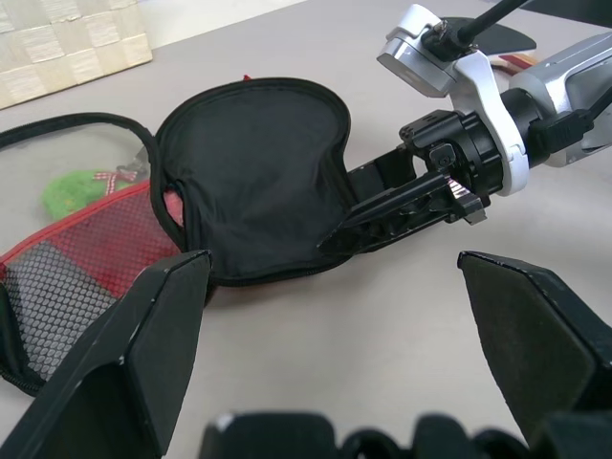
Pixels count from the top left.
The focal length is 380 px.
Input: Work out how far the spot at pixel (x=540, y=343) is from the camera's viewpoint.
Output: 70 millimetres.
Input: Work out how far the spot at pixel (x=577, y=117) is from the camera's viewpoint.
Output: 192 millimetres.
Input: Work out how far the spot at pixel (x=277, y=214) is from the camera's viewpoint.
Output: 263 millimetres.
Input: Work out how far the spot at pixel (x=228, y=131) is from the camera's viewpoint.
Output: 320 millimetres.
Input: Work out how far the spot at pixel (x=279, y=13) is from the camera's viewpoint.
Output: 572 millimetres.
